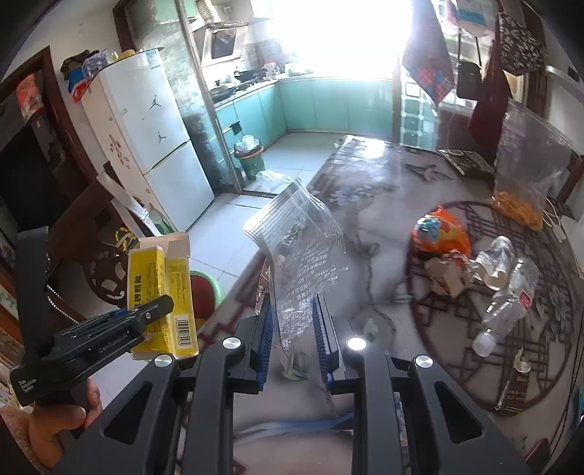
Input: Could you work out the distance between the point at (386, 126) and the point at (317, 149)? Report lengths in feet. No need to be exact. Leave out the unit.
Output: 3
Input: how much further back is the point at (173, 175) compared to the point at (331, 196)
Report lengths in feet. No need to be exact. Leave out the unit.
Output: 3
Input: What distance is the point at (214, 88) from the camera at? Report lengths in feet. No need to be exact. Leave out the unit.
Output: 5
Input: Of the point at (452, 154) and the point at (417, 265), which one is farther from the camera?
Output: point at (452, 154)
